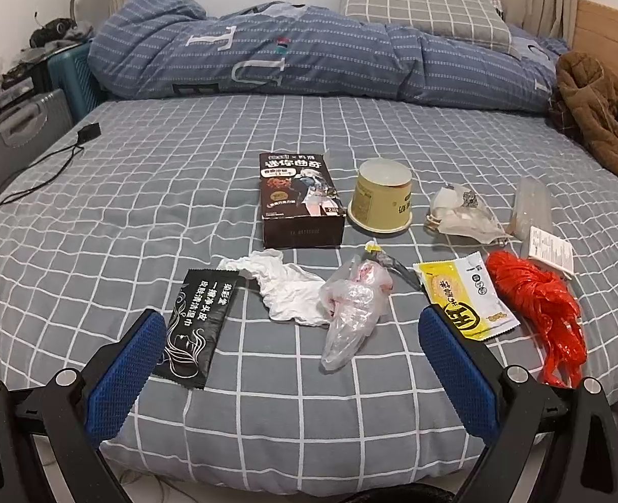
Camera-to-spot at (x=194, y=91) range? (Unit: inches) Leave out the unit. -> 32.0
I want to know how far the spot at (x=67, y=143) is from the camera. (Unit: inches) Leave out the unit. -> 24.2
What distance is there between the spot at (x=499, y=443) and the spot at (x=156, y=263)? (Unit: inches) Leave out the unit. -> 13.9
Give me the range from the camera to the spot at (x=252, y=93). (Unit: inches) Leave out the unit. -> 32.3
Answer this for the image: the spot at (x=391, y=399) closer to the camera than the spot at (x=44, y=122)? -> Yes.
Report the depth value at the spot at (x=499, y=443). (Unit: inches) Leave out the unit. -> 1.9
